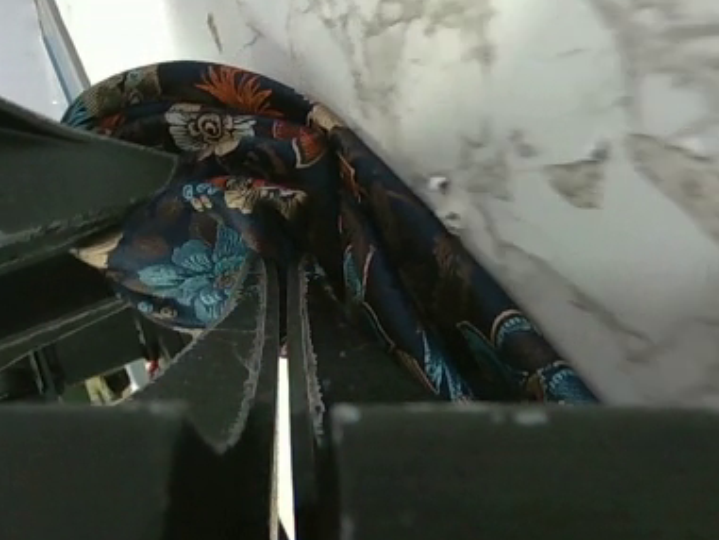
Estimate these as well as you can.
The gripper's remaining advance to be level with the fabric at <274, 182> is 0.01 meters.
